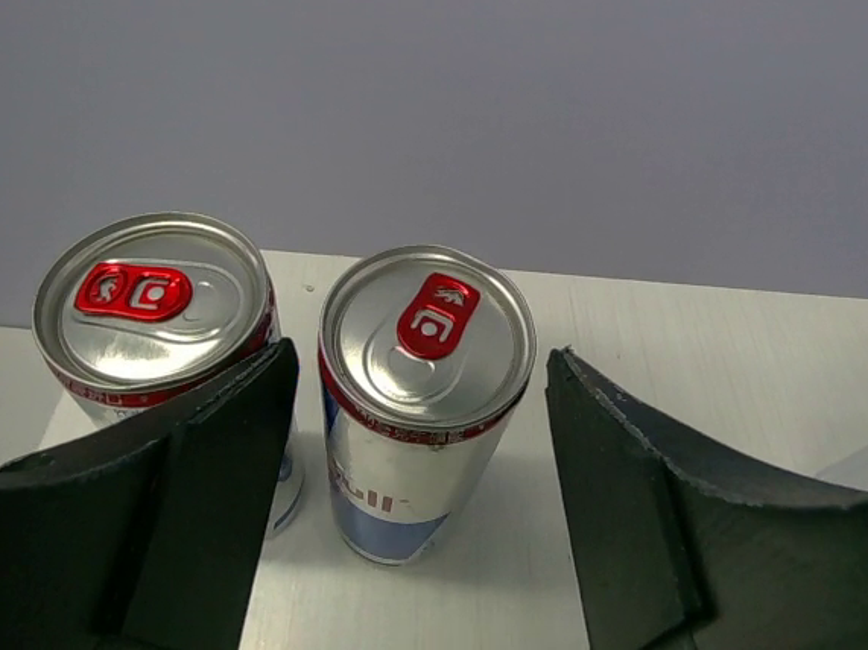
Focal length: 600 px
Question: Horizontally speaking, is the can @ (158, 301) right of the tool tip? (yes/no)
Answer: no

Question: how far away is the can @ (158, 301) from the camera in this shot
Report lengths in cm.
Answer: 13.5 cm

